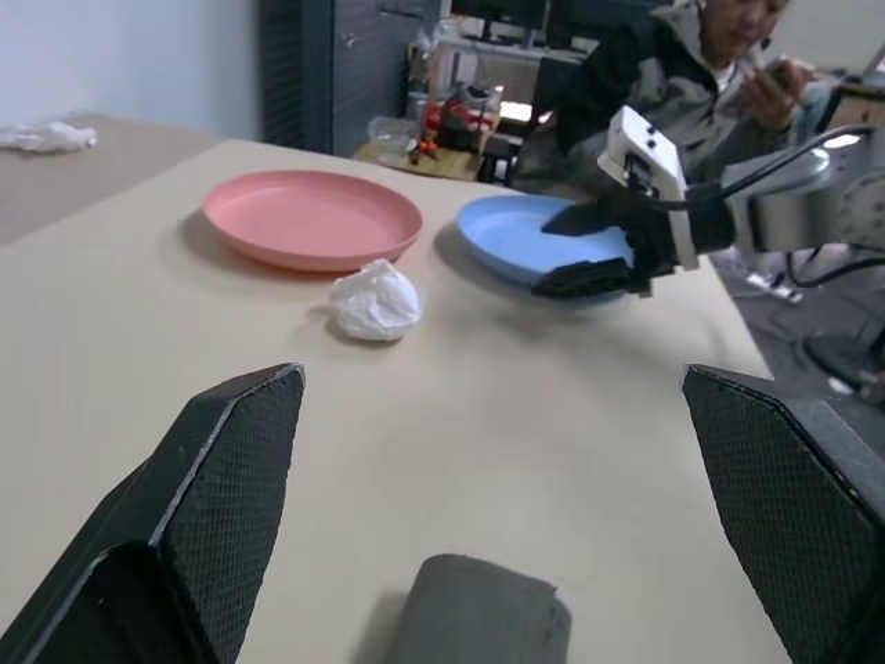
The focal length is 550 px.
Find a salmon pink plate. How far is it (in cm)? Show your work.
Location: (296, 220)
Edge pixels: (204, 214), (421, 228)
Apparent size = √((421 - 204)² + (228 - 214)²) = 217 px
Real size ≈ 18.5 cm
Distance = focal length × real size / apparent size = 550 × 18.5 / 217 = 46.9 cm
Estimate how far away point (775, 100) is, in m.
0.804
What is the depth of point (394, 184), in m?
0.629
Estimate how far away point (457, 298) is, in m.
0.435
